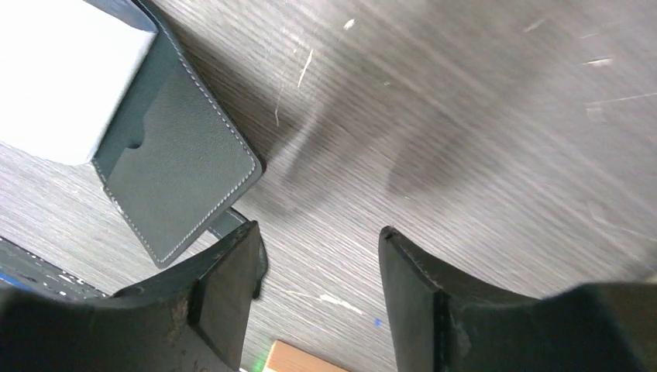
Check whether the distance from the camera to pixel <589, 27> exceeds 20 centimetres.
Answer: Nope.
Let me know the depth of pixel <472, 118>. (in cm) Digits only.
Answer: 13
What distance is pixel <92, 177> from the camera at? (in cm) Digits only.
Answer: 20
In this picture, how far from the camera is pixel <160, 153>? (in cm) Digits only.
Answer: 16
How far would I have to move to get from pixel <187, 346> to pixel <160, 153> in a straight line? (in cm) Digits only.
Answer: 11
